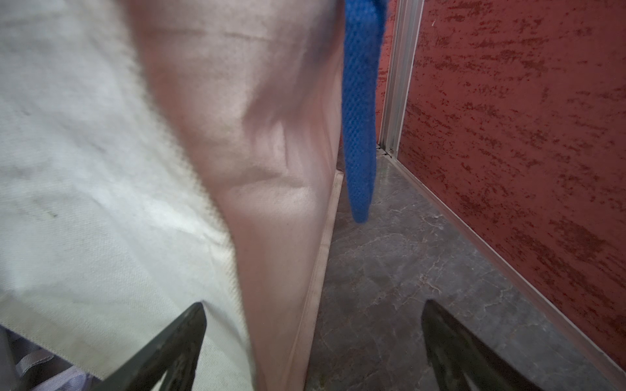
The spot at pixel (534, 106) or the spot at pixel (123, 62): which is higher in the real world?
The spot at pixel (123, 62)

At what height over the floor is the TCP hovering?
11.2 centimetres

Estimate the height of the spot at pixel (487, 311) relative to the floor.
0.0 centimetres

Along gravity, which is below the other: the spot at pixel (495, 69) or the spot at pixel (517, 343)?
The spot at pixel (517, 343)

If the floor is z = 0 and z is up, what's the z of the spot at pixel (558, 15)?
20.4 centimetres

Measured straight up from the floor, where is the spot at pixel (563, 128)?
11.8 centimetres

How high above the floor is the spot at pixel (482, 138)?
7.8 centimetres

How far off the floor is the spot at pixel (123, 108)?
19.6 centimetres

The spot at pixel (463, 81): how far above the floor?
13.5 centimetres

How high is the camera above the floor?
20.8 centimetres

